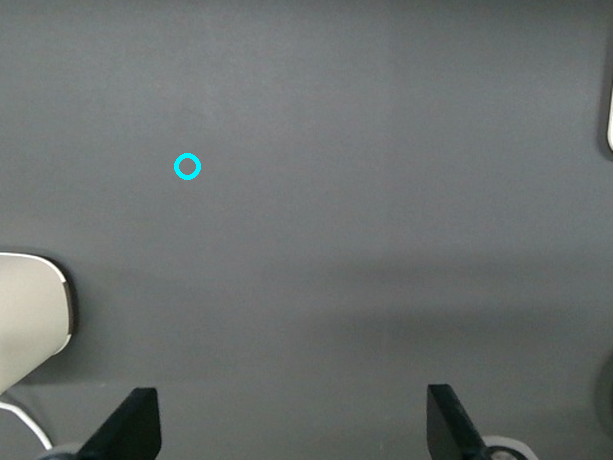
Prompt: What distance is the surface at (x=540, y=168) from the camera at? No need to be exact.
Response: 0.56 metres

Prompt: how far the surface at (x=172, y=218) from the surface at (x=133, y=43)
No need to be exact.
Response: 0.21 metres

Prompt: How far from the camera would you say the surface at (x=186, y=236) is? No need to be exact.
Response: 0.59 metres

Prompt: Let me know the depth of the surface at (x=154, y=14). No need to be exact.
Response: 0.54 metres

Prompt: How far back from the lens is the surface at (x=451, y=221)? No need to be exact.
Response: 0.57 metres

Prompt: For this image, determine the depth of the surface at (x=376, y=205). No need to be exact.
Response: 0.57 metres

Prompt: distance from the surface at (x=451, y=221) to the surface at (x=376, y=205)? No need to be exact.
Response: 0.10 metres

